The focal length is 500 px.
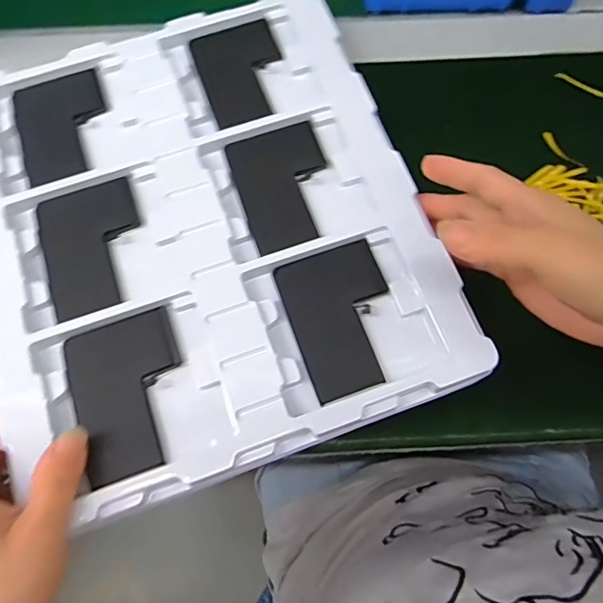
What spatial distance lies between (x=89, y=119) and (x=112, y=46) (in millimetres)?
60

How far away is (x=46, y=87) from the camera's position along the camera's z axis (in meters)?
0.38

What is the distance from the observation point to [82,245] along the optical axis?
330 mm

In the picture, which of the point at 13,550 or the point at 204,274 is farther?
the point at 204,274

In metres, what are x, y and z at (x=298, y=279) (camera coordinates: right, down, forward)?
(-0.002, -0.014, 0.317)

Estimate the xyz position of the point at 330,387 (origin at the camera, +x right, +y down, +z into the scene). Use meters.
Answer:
(0.017, 0.050, 0.292)

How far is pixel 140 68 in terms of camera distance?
369 mm

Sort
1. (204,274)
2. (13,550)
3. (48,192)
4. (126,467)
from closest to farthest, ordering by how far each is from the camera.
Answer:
(13,550) < (126,467) < (204,274) < (48,192)

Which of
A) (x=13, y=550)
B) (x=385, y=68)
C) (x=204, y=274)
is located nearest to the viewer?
(x=13, y=550)

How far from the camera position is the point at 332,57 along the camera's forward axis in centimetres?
36.7

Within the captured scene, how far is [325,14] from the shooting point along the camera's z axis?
378 millimetres

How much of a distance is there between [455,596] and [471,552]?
0.04m

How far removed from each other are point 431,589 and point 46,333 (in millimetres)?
264

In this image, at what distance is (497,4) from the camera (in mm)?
418

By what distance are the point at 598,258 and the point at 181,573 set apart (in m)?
1.11

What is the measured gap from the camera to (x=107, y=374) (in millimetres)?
297

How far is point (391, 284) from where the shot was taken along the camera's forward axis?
31.3cm

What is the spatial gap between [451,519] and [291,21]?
1.279 feet

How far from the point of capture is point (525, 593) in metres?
0.25

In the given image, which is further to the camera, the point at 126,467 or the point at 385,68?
the point at 385,68

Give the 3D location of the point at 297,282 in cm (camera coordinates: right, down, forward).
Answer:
(-0.3, -1.2, 31.7)

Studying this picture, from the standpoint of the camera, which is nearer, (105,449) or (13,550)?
(13,550)

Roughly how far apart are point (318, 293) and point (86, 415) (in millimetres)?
154
